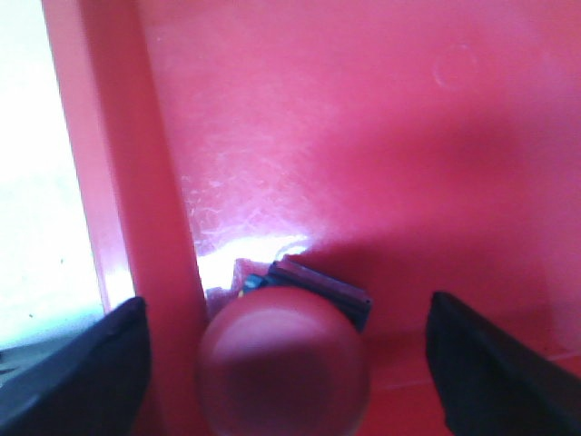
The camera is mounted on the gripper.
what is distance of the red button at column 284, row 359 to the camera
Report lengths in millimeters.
97
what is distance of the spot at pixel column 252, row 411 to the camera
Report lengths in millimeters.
97
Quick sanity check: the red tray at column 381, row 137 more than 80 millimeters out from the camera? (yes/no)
Yes
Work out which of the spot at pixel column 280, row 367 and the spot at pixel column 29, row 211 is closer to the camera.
spot at pixel column 280, row 367
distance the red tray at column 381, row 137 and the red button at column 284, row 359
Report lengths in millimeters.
104
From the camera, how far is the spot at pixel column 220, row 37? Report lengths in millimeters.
183
